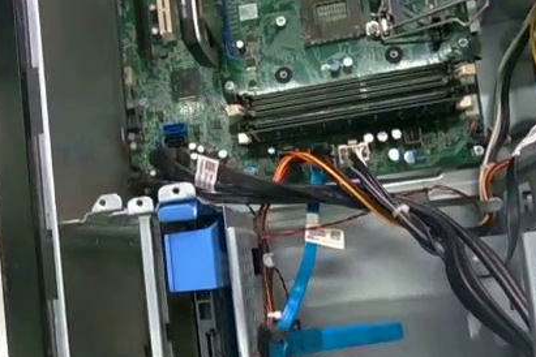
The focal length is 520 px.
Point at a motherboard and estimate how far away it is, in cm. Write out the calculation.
Location: (281, 31)
Opposite edges: (121, 46), (477, 42)
Span in the image = sqrt((477 - 121)^2 + (46 - 42)^2) = 356 px
True span ≈ 25.2 cm
Depth = focal length * true span / span in the image = 520 * 25.2 / 356 = 36.8 cm
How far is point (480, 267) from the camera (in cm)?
25.8
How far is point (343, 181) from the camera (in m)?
0.303
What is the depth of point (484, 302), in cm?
23.3
